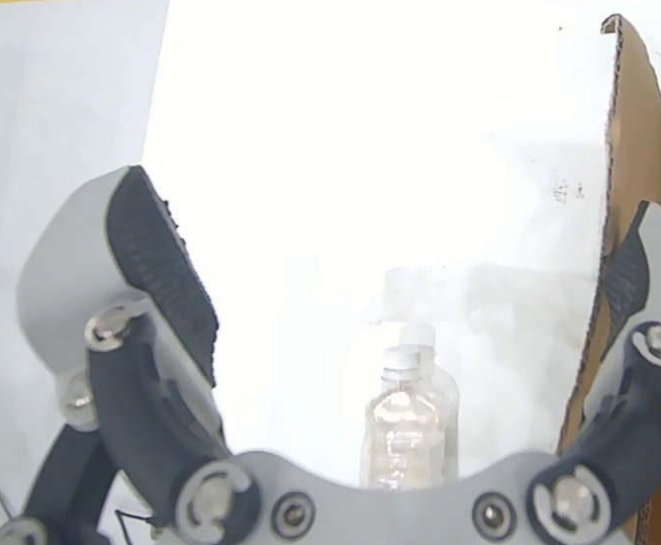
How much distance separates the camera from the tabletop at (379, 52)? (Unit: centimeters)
The depth is 40 centimeters.

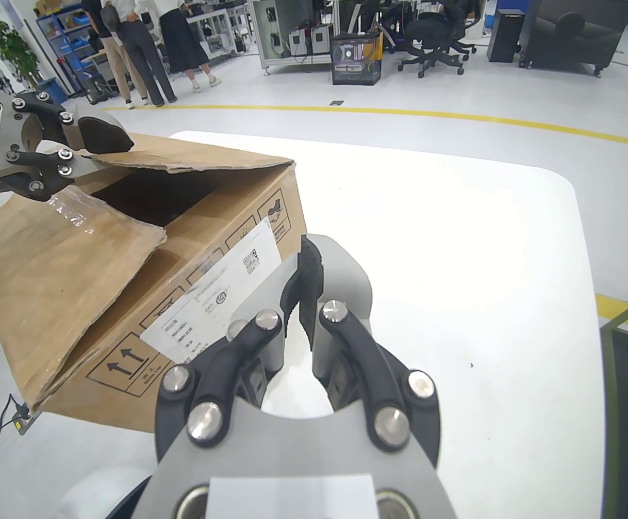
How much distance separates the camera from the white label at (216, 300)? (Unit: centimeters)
The depth is 20 centimeters.

